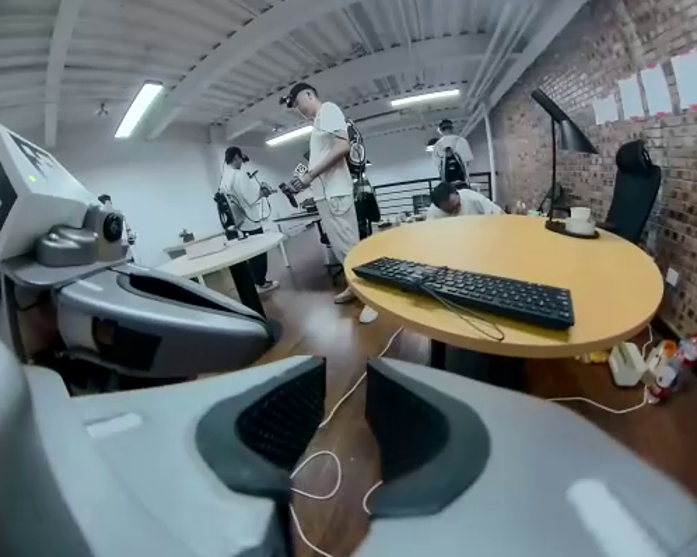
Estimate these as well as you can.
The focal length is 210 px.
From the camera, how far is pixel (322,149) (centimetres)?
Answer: 132.0 cm
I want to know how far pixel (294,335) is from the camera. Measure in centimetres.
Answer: 172.2 cm
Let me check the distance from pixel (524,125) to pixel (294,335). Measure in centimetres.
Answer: 422.8 cm
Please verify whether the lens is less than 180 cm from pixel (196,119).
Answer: nope
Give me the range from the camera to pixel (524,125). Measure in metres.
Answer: 2.171 m
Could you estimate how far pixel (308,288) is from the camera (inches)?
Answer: 96.1 in
